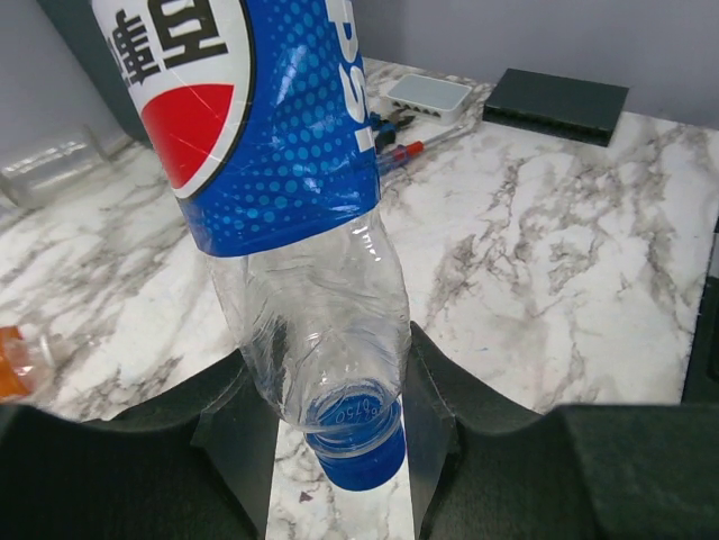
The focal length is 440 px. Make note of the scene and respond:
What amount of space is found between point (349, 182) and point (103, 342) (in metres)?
0.416

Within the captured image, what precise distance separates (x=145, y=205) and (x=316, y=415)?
0.517 meters

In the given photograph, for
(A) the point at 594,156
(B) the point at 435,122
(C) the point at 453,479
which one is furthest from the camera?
(B) the point at 435,122

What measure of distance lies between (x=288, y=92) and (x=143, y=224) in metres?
0.505

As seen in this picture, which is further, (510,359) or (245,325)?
(510,359)

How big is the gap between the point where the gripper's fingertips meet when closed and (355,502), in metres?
0.213

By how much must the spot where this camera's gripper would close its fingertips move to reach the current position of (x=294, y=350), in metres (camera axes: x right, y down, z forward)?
(-0.008, -0.003, -0.054)

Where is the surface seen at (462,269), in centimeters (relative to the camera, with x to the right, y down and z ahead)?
(9.7, -0.6, 43.0)

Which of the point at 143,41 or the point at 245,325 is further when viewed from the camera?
the point at 245,325

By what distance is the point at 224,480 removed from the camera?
0.275 feet

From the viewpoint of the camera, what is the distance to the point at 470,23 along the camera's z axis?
0.629 meters

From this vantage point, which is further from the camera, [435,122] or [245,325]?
[435,122]

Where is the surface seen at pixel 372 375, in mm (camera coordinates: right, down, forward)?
(2, 23, 102)

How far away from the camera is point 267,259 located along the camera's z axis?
84 mm

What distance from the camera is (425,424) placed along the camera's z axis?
0.300 ft

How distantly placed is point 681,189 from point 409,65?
45.2 centimetres

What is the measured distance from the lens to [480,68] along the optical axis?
0.667 metres

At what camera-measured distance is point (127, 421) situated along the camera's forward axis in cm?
6.8

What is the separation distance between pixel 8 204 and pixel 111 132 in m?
0.170

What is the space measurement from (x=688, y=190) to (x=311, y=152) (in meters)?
0.537

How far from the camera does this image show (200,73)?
0.227 feet

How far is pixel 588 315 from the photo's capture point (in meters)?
0.386

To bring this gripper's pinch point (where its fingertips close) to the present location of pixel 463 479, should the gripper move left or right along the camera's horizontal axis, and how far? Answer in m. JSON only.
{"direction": "right", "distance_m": 0.020}

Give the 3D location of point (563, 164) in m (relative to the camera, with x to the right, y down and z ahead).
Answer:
(0.235, -0.130, 0.514)

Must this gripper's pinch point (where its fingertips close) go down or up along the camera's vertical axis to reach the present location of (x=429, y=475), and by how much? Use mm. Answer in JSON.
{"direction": "down", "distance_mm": 21}

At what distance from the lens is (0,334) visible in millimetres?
370

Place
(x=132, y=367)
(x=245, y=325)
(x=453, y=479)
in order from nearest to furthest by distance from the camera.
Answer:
1. (x=453, y=479)
2. (x=245, y=325)
3. (x=132, y=367)
